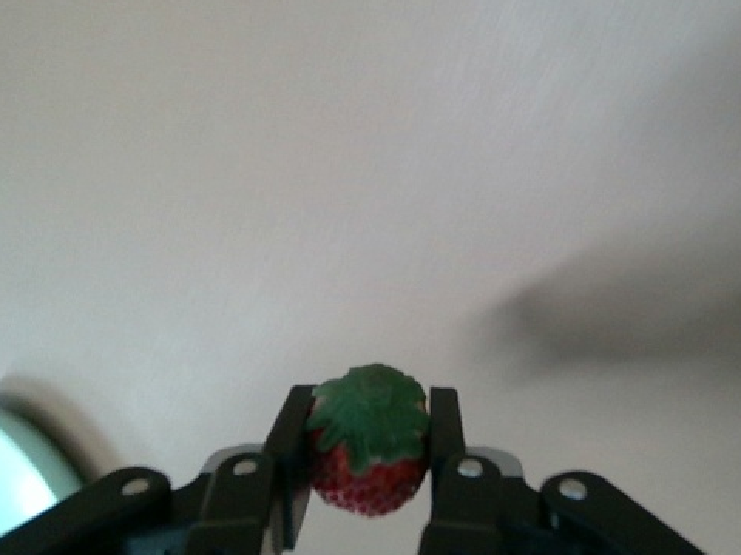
**I'm about to grab the small red strawberry. How wide is it, in millimetres? Number only.**
25

